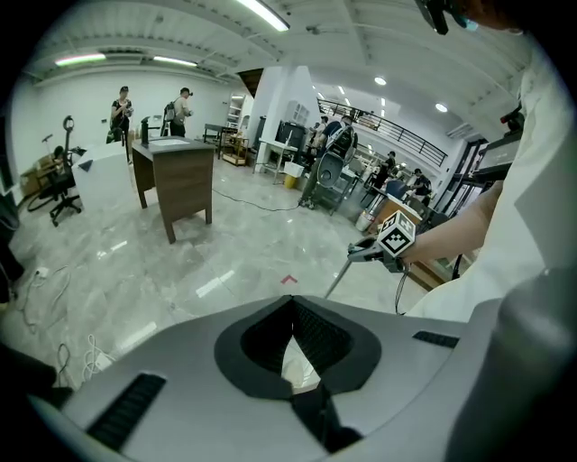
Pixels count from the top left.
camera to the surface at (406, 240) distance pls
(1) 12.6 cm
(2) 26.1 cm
2
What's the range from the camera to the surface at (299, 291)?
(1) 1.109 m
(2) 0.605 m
1
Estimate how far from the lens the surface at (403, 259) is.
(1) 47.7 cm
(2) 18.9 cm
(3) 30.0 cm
3
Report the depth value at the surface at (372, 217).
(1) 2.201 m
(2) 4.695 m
1
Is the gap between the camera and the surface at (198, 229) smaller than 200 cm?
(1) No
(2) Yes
2
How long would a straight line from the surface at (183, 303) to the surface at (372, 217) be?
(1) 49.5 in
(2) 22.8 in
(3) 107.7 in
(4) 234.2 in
3
